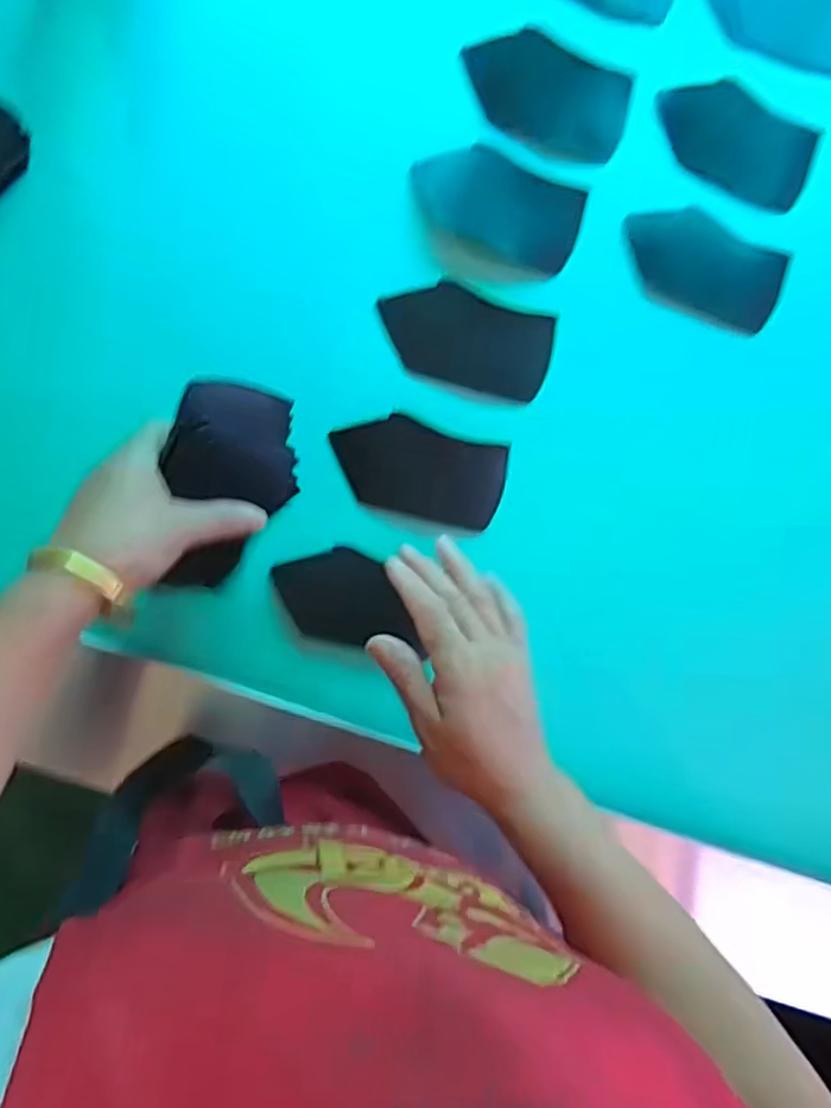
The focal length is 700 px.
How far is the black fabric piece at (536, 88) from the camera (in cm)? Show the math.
Endpoints: (461, 53), (622, 133)
Actual span: about 13.4 cm
Apparent span = sqrt((622 - 461)^2 + (133 - 53)^2) = 180 px
Depth = focal length * actual span / apparent span = 700 * 13.4 / 180 = 52.1 cm
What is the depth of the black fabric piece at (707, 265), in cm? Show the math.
Endpoints: (625, 223), (778, 301)
Actual span: about 13.4 cm
Apparent span = sqrt((778 - 625)^2 + (301 - 223)^2) = 172 px
Depth = focal length * actual span / apparent span = 700 * 13.4 / 172 = 54.5 cm
